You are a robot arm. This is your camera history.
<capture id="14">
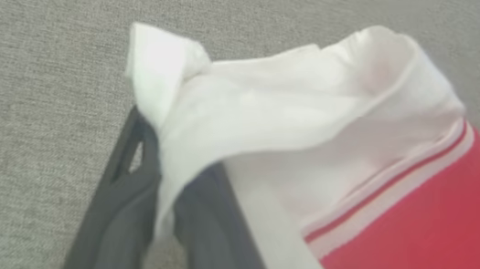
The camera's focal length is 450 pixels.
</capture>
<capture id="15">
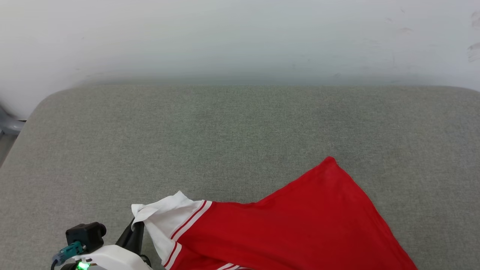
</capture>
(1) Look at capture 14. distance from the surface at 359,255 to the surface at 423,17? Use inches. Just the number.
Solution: 8.5
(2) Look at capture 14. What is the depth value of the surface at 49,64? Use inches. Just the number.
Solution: 7.7
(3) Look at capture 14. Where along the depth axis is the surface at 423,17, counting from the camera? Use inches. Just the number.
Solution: 13.7
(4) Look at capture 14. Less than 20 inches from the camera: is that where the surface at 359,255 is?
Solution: Yes.
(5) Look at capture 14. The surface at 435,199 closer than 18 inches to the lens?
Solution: Yes.
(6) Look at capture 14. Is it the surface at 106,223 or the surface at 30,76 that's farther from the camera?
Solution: surface at 30,76
